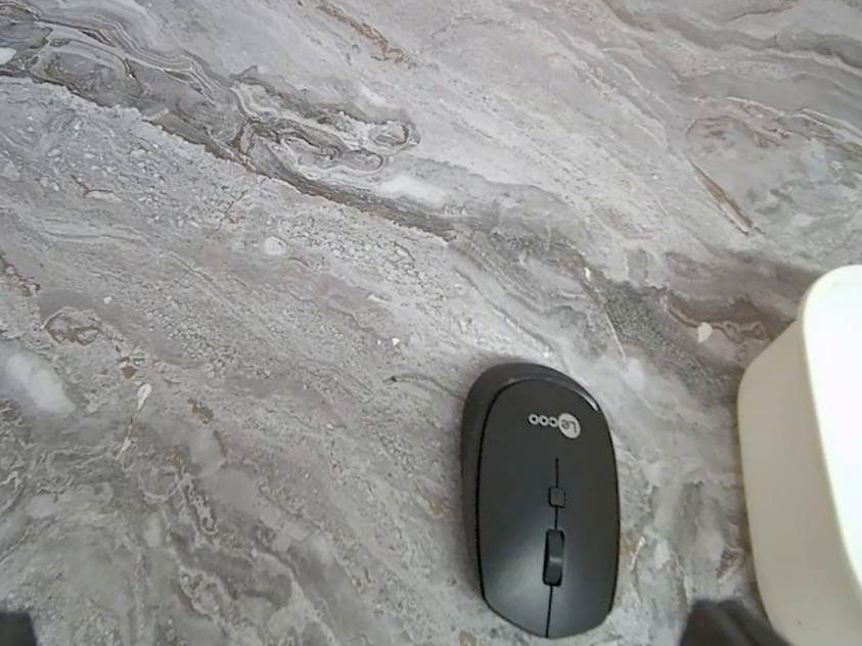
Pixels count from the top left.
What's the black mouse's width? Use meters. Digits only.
0.058

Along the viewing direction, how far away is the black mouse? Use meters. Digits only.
0.255

